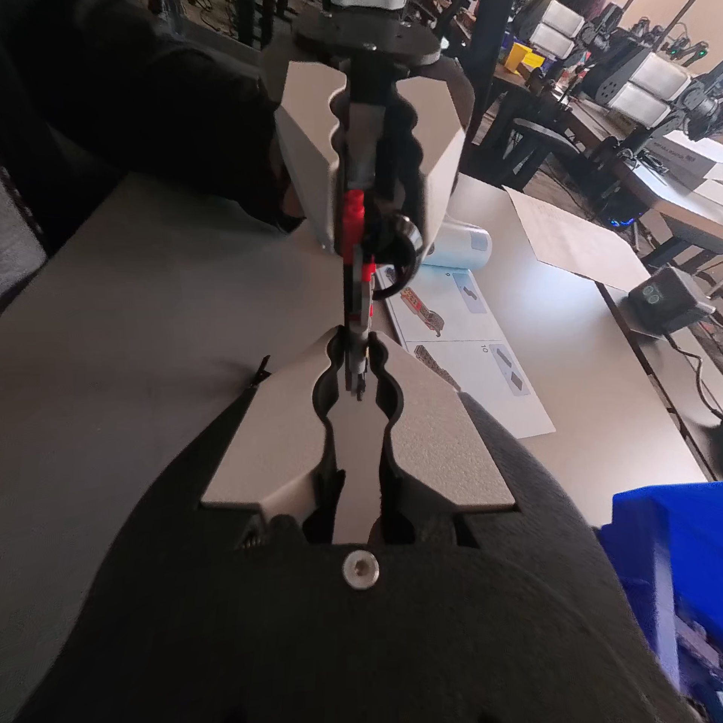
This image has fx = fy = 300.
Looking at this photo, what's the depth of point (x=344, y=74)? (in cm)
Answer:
14.4cm
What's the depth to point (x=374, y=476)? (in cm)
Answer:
19.5cm
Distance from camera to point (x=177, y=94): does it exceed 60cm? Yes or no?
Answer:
no
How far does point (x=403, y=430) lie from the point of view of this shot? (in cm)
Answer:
8.2cm
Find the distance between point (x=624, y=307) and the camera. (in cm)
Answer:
44.4cm
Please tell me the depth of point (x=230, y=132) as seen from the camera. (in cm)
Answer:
22.8cm
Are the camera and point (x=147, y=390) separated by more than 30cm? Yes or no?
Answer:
no
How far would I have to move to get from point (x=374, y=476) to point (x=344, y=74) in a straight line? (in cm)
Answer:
21.7cm
